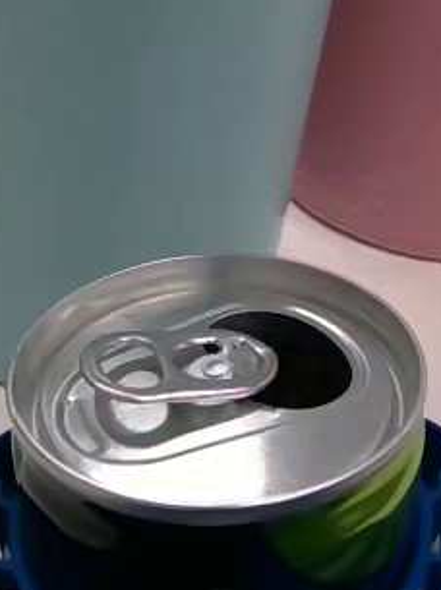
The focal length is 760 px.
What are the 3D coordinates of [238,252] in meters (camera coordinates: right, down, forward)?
(0.006, -0.014, 0.242)

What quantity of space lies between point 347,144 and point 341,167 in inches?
0.47

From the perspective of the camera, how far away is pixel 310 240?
0.34m

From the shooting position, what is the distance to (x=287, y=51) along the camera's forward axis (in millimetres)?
201

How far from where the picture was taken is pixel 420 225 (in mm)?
321

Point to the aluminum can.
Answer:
(215,403)

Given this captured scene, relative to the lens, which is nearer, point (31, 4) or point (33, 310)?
point (31, 4)

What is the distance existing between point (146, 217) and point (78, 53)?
52 millimetres

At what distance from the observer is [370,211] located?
32.6 centimetres

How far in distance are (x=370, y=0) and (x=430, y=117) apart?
0.05m

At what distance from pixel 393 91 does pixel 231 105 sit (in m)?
0.12

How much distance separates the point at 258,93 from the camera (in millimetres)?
202

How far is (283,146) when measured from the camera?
23.1 centimetres

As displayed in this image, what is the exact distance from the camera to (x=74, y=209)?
203mm

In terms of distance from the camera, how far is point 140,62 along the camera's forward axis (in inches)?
7.01

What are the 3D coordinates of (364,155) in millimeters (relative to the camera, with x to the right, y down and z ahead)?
(60, -58, 311)
